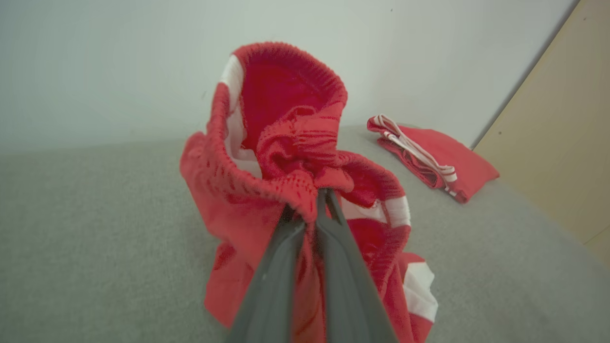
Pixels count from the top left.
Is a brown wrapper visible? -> no
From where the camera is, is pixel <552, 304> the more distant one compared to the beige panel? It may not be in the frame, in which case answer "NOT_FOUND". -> no
